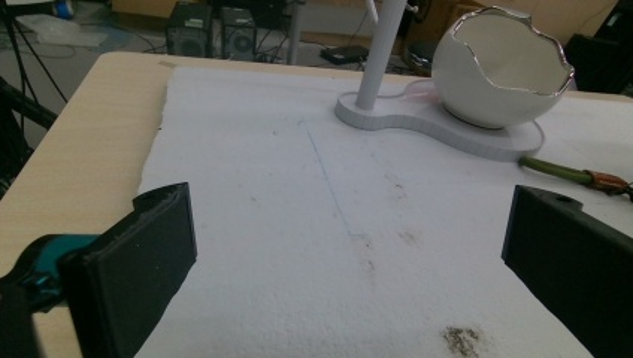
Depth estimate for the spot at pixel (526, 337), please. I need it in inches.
7.3in
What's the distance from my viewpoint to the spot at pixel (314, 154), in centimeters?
28.5cm
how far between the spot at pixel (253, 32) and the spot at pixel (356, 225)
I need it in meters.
1.524m
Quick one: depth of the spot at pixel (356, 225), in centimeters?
22.8cm
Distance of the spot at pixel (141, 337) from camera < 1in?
nope
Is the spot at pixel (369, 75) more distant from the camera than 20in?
nope
